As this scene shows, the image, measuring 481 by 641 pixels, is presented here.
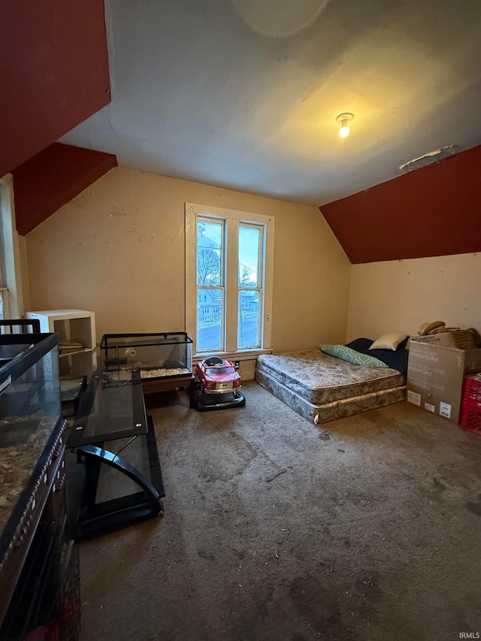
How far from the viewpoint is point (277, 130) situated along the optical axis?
74.5 inches

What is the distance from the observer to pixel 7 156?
4.37 ft

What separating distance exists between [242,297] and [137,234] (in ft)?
4.78

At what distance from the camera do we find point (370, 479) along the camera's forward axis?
65.6 inches

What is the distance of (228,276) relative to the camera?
3217mm

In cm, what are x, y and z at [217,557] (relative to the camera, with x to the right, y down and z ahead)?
(-10, 108, 117)

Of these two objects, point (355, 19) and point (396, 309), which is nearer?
point (355, 19)

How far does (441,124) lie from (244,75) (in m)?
1.42

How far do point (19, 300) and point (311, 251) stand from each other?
3.38 meters

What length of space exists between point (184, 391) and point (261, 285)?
5.52 feet

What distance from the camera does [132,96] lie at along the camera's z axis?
5.15 feet

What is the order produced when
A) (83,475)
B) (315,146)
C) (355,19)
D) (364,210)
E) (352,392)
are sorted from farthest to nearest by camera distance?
1. (364,210)
2. (352,392)
3. (315,146)
4. (83,475)
5. (355,19)

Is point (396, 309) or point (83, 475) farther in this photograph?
point (396, 309)

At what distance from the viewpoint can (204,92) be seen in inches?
60.1

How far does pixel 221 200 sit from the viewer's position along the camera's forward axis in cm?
309

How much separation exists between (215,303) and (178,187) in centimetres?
139

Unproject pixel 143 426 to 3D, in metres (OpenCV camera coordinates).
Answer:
(-0.56, 0.62, 1.50)

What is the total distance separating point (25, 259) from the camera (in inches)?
90.4

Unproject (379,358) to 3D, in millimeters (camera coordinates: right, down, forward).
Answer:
(1729, 466, 3182)

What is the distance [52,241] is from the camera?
241 centimetres

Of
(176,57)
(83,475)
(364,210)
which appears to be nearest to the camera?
(176,57)

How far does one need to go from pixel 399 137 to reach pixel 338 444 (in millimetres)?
2423
